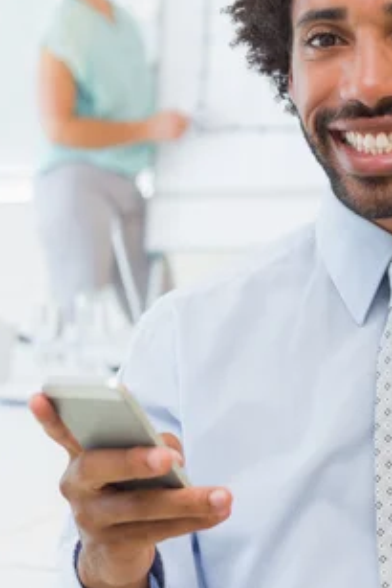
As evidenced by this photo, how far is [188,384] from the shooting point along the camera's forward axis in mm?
1106

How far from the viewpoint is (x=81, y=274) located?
3.79 meters

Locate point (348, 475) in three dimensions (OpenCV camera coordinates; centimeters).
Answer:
(10, 12, 107)

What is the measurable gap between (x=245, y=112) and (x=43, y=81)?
509 mm

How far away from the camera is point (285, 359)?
111 centimetres

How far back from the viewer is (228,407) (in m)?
1.09

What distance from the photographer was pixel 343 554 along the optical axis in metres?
1.06

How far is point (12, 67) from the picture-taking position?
626 cm

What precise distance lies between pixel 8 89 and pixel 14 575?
5.10 metres

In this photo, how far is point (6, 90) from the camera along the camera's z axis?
6253 mm

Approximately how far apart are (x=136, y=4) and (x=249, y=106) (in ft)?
9.39

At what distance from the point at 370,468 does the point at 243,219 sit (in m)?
2.67

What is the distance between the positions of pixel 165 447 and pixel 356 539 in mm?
258

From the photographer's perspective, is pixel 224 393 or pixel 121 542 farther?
pixel 224 393

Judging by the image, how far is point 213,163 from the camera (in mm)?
3749

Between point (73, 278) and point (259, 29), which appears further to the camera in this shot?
point (73, 278)

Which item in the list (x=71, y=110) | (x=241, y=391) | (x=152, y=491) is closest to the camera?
(x=152, y=491)

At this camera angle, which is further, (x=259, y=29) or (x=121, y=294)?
(x=121, y=294)

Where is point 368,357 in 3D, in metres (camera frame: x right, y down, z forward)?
(0.12, 0.04, 1.10)

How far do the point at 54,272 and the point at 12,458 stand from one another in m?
2.04

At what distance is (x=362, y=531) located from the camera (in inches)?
41.8

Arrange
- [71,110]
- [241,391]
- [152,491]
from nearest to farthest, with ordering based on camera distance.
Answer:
[152,491], [241,391], [71,110]

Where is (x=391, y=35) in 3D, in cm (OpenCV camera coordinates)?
(13, -18, 109)
